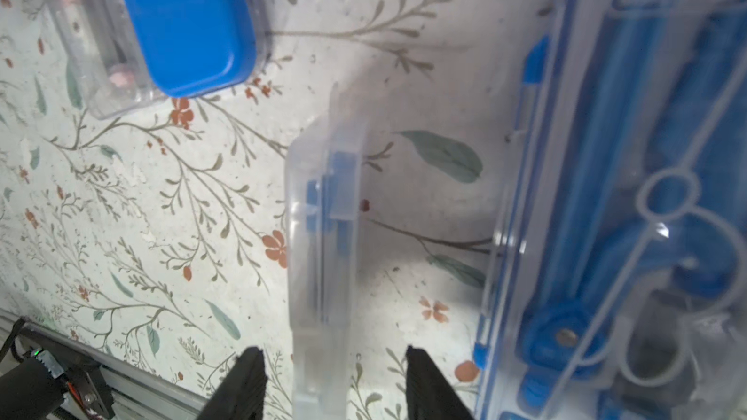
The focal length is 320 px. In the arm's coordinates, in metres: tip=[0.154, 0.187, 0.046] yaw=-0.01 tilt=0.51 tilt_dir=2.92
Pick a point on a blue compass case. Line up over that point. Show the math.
Blue compass case: pixel (645, 205)
Going straight down, the gripper lands at: (382, 294)
Error right in the picture: about 0.062 m
Error up in the picture: about 0.055 m
Picture right, in the arm's axes = (cos(yaw), sin(yaw)) = (cos(-0.01), sin(-0.01)) = (1.000, -0.010)
Picture up, in the arm's axes = (-sin(yaw), cos(yaw)) = (0.010, 1.000)
Move = error right * picture right + error up * picture up = 0.062 * (1.000, -0.010) + 0.055 * (0.010, 1.000) = (0.063, 0.054) m
New position = tip + move = (0.154, 0.187) + (0.063, 0.054) = (0.217, 0.241) m
Length of the move = sqrt(0.063^2 + 0.054^2) = 0.083 m
Lined up before the move (within 0.02 m)? 0.083 >= 0.02, so no
